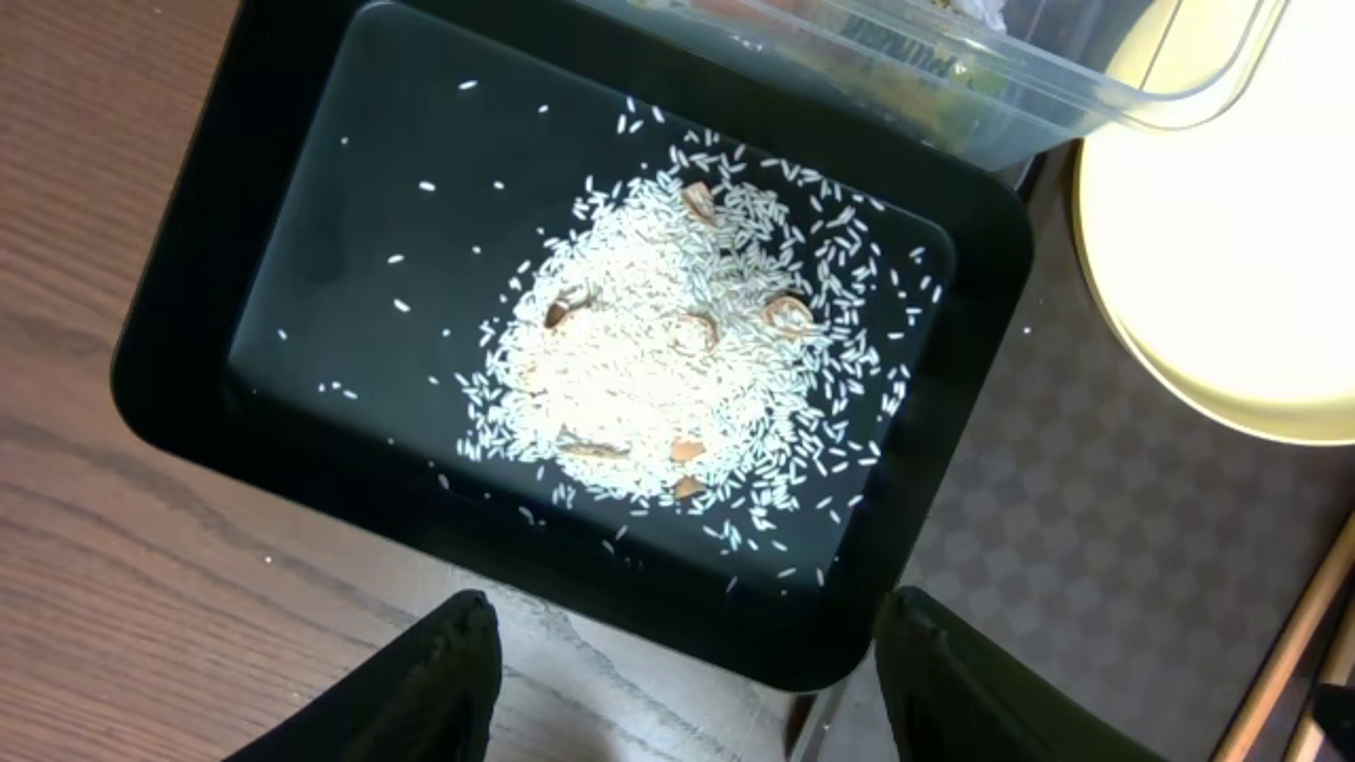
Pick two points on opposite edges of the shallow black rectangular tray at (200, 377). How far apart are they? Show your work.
True size ≈ 27.6 cm
Edges: (189, 156), (949, 456)
Size in the image = √((949 - 189)² + (456 - 156)²) = 817 px
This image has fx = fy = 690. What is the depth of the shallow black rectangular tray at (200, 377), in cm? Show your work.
Depth = focal length · true size / size in the image = 690 · 27.6 / 817 = 23.3 cm
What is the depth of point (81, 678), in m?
0.27
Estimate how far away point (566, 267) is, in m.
0.26
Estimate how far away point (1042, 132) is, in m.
0.20
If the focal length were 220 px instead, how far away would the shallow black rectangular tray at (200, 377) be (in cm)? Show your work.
Depth = focal length · true size / size in the image = 220 · 27.6 / 817 = 7.4 cm
